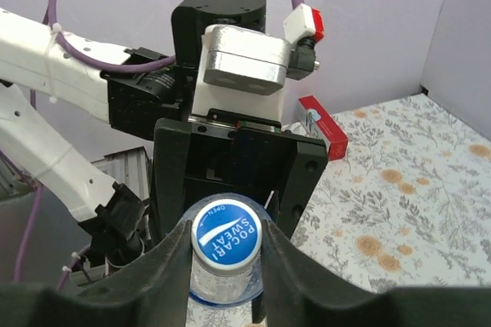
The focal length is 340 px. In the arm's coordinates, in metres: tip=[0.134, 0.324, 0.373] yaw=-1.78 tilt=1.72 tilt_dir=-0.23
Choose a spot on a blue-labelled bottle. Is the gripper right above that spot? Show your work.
Blue-labelled bottle: pixel (227, 227)
Spot straight below the gripper: (227, 228)
Error right in the picture ≈ 0.002 m
Error up in the picture ≈ -0.012 m
Picture right, in the arm's axes = (cos(yaw), sin(yaw)) = (cos(-1.78), sin(-1.78)) = (-0.208, -0.978)
Picture up, in the arm's axes = (-sin(yaw), cos(yaw)) = (0.978, -0.208)
Move = error right × picture right + error up × picture up = 0.002 × (-0.208, -0.978) + (-0.012) × (0.978, -0.208) = (-0.012, 0.001) m
Target = tip + move = (0.134, 0.324) + (-0.012, 0.001) = (0.122, 0.325) m
Length of the move = √((-0.012)² + 0.001²) = 0.012 m
Lined up (within 0.02 m)? 0.012 < 0.02, so yes
